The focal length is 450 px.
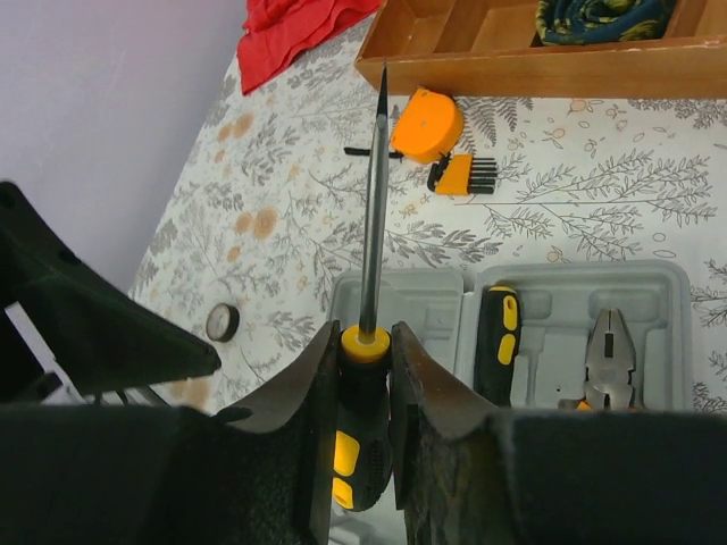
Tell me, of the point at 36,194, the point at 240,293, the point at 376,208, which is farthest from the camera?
the point at 36,194

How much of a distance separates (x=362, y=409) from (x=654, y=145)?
0.271 meters

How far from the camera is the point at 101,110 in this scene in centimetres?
61.0

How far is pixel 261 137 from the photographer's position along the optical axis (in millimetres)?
557

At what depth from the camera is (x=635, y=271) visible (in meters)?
0.246

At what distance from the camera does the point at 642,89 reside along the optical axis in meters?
0.288

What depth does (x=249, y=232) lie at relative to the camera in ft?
1.677

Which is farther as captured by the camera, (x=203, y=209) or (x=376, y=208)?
(x=203, y=209)

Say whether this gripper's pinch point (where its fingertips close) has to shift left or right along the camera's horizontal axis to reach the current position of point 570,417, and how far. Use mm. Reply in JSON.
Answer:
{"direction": "right", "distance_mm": 16}

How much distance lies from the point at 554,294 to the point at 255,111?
468 millimetres

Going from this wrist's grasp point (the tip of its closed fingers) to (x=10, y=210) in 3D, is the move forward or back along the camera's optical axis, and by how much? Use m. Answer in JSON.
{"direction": "forward", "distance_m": 0.032}

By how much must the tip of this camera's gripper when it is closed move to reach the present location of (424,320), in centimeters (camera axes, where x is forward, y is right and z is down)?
(18.7, 4.3, 1.4)

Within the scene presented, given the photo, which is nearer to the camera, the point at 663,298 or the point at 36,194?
the point at 663,298

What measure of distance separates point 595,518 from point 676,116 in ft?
1.091

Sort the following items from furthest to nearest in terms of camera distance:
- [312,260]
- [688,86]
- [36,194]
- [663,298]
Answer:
[36,194], [312,260], [688,86], [663,298]

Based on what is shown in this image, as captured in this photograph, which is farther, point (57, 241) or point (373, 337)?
point (57, 241)

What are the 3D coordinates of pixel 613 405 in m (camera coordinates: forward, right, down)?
(0.234, 0.131, 0.068)

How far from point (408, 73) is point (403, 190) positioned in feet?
0.334

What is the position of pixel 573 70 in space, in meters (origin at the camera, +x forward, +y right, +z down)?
(0.297, 0.139, -0.140)

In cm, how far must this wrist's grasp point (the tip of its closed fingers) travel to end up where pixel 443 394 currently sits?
6.6

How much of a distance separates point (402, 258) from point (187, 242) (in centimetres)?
34.2

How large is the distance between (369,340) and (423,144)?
0.925 feet

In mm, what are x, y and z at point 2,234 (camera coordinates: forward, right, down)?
(174, -144, -17)

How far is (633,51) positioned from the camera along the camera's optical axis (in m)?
0.260

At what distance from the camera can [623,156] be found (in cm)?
29.2

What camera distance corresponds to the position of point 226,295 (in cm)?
50.1

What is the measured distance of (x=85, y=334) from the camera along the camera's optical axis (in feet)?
0.619
